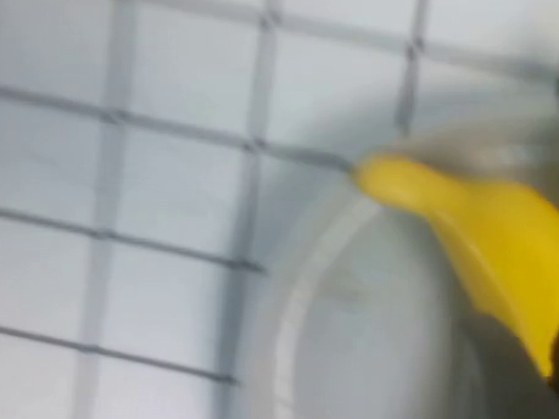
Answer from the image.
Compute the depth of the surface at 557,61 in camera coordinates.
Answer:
I'd estimate 25.1 cm.
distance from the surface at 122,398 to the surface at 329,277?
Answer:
8.6 cm
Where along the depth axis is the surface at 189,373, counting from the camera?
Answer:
It's about 25.9 cm away.
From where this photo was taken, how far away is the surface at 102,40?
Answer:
Roughly 25.1 cm from the viewpoint.
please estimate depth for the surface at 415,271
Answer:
Around 25.6 cm.
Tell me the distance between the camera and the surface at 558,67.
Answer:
Roughly 25.1 cm from the viewpoint.
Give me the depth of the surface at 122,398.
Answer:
About 25.9 cm from the camera.
